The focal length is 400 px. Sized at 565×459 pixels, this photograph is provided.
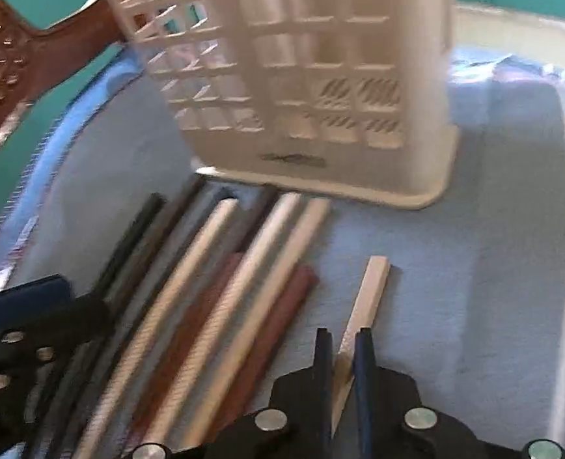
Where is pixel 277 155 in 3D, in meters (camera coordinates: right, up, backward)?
(-0.003, 0.033, -0.175)

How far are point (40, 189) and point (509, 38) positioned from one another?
51.07 inches

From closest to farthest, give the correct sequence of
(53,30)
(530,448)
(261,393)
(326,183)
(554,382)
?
(530,448) → (554,382) → (261,393) → (326,183) → (53,30)

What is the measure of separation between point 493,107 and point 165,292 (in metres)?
0.183

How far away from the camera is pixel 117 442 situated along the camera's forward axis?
0.125 metres

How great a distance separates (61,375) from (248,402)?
8.5 centimetres

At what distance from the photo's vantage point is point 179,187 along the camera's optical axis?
0.653ft

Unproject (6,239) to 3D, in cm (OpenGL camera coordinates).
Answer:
(-17.4, -0.5, -20.7)

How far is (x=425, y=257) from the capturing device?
0.142 m

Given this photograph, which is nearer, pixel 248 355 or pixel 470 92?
pixel 248 355

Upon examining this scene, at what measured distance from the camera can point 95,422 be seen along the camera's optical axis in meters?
0.129

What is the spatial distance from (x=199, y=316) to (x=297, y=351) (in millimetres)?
42

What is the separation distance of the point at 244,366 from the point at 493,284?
3.64 inches

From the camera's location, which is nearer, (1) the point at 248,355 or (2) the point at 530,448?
(2) the point at 530,448

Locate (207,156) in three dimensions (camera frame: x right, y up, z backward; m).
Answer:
(-0.038, 0.036, -0.198)

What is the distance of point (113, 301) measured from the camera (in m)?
0.162

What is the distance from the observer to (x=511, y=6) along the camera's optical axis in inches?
41.77

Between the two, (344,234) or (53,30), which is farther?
(53,30)

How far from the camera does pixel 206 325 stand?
0.148 meters

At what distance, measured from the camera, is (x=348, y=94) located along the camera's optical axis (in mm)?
134

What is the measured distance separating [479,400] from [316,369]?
5.2 cm

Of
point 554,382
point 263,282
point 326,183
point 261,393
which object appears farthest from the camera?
point 326,183

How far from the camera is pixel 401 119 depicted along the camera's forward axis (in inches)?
5.21
